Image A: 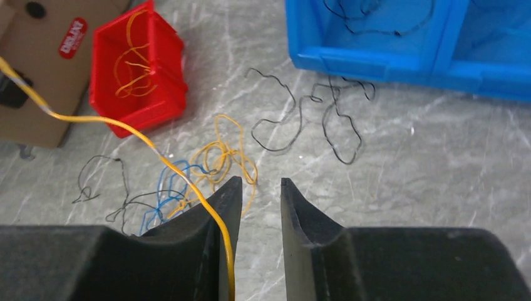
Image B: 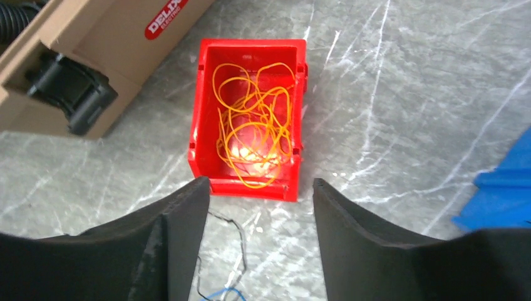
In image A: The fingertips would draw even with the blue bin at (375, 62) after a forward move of 17cm.
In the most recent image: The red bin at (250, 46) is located 20cm from the end effector's fingertips.
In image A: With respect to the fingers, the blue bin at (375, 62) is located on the right.
